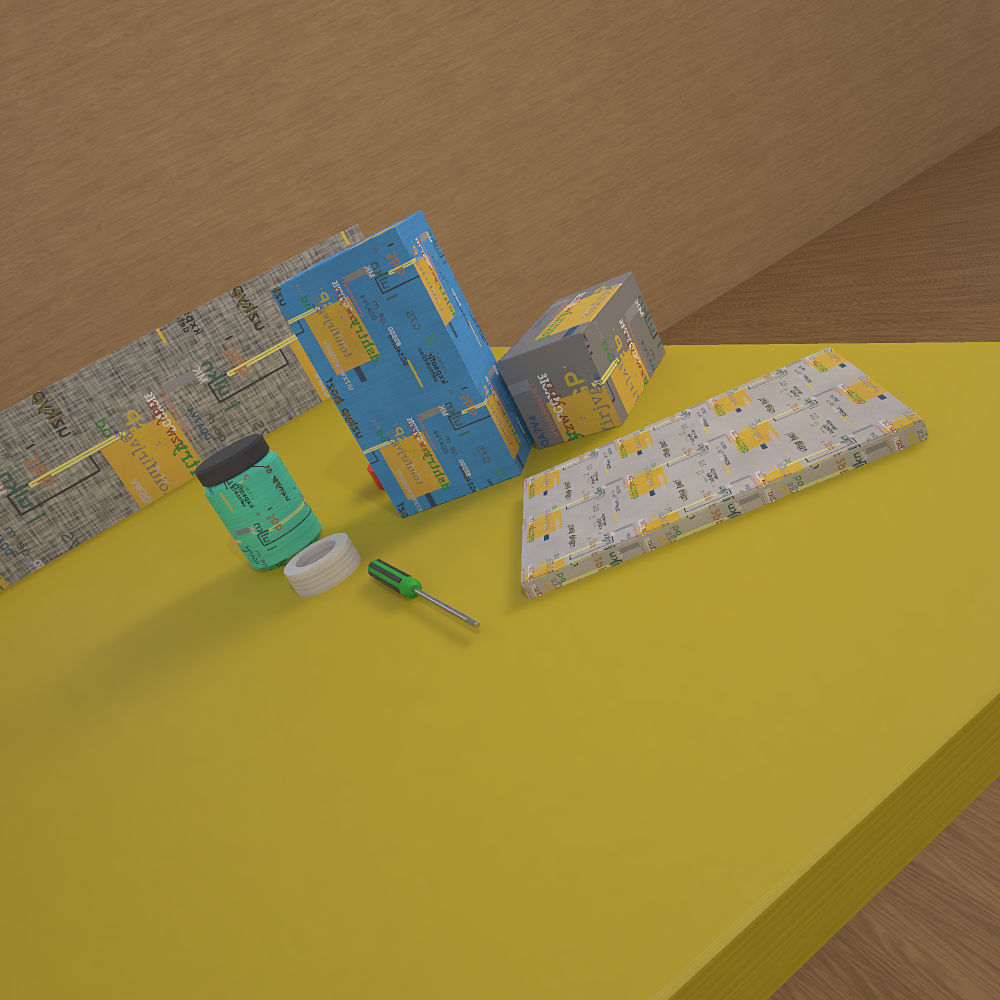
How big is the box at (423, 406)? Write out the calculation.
Real size ≈ 18.7 cm
Opposite edges: (345, 249), (467, 494)
Size in the image = sqrt((467 - 345)^2 + (494 - 249)^2) = 274 px
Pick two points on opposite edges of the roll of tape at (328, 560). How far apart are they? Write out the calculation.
Real size ≈ 4.9 cm
Opposite edges: (291, 584), (353, 546)
Size in the image = sqrt((353 - 291)^2 + (584 - 546)^2) = 73 px
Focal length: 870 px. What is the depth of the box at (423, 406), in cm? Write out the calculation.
Depth = focal length * real size / size in the image = 870 * 18.7 / 274 = 59.4 cm
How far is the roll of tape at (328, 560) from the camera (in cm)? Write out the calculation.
Depth = focal length * real size / size in the image = 870 * 4.9 / 73 = 58.4 cm
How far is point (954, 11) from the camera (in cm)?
388.6
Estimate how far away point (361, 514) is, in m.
0.707
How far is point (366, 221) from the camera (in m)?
3.156
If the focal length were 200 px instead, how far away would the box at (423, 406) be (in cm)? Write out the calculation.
Depth = focal length * real size / size in the image = 200 * 18.7 / 274 = 13.6 cm
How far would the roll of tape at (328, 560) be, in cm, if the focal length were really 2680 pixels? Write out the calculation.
Depth = focal length * real size / size in the image = 2680 * 4.9 / 73 = 179.9 cm
